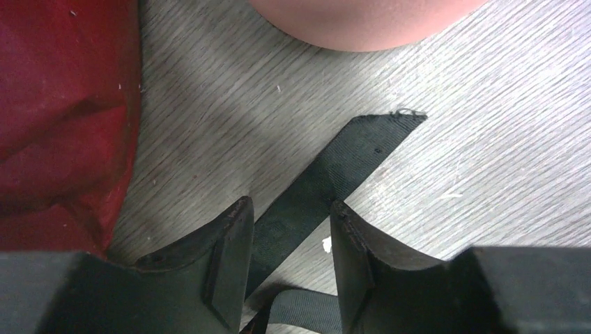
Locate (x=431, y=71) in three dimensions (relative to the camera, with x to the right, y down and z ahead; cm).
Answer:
(6.1, -4.4, 13.4)

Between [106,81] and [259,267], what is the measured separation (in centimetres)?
11.3

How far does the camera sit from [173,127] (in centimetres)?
14.7

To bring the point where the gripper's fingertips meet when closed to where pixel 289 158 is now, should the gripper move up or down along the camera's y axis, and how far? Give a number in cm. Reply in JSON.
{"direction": "up", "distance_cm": 2.3}

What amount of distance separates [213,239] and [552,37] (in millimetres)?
160

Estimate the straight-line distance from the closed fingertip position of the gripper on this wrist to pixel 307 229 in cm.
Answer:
1.7

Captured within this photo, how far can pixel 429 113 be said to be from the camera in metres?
0.138

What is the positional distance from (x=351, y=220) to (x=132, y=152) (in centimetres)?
10.8

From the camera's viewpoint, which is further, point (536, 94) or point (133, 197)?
point (133, 197)

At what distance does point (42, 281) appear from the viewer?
0.106ft

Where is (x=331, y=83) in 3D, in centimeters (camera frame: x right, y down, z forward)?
(1.6, -3.9, 13.8)

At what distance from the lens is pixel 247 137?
146 millimetres

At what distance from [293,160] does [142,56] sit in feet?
0.281

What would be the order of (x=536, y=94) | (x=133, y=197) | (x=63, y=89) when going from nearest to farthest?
(x=63, y=89), (x=536, y=94), (x=133, y=197)

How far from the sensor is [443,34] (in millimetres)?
130

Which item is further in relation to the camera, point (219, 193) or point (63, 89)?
point (219, 193)

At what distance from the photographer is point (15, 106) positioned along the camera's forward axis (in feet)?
0.232

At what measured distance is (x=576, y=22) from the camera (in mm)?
126

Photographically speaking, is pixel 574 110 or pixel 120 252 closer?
pixel 574 110

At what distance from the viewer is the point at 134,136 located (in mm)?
138

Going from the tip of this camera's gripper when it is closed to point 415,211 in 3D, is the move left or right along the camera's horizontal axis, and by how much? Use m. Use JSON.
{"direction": "right", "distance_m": 0.062}

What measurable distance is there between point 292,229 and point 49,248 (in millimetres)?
100

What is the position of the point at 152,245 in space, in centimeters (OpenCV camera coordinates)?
(-7.8, 4.2, 16.4)

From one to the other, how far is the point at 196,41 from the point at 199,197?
75 millimetres

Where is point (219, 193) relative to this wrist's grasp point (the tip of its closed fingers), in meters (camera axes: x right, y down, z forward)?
(-0.036, -0.005, 0.004)

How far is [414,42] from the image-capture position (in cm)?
13.1

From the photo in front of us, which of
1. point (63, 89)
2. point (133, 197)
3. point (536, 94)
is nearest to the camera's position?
point (63, 89)
